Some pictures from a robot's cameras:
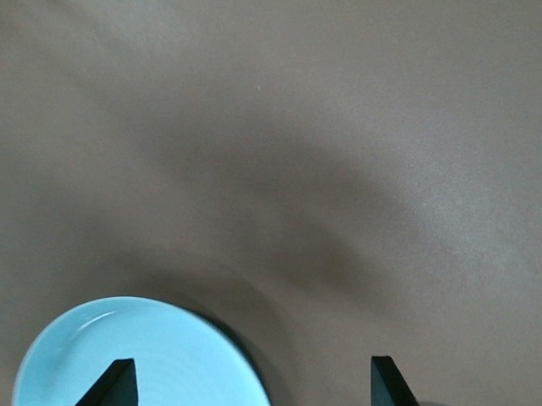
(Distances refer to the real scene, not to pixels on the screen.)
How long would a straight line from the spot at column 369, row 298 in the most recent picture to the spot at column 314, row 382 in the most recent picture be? 6.3 centimetres.
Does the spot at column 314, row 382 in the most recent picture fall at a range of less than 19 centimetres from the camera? No.
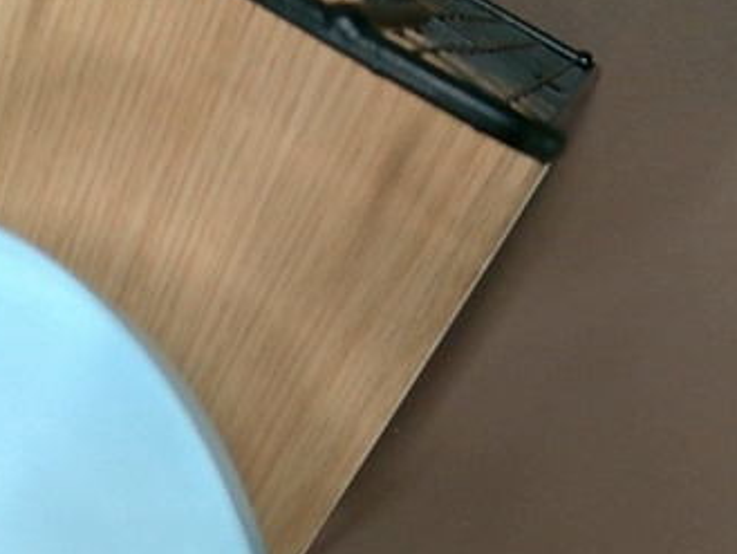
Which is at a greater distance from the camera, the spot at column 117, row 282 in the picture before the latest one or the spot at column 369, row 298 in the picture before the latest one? The spot at column 117, row 282 in the picture before the latest one.
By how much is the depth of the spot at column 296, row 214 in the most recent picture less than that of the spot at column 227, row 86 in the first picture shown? 3.5 centimetres.
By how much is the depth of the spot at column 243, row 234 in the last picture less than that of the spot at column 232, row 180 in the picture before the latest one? 3.2 centimetres.
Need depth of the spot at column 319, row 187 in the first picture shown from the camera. 23.1 centimetres.
